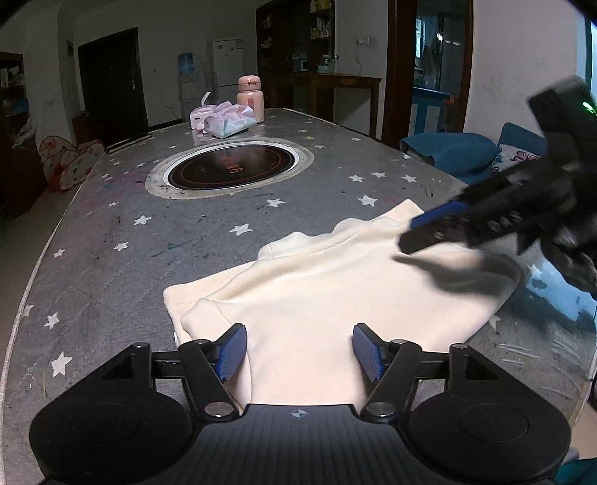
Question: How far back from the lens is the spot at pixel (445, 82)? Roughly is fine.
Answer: 2.84 m

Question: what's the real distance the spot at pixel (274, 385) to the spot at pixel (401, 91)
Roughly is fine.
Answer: 2.70 m

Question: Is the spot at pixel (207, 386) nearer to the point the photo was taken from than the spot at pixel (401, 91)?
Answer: Yes

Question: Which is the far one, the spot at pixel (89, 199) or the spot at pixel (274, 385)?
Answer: The spot at pixel (89, 199)

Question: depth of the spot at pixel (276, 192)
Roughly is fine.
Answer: 0.37 m

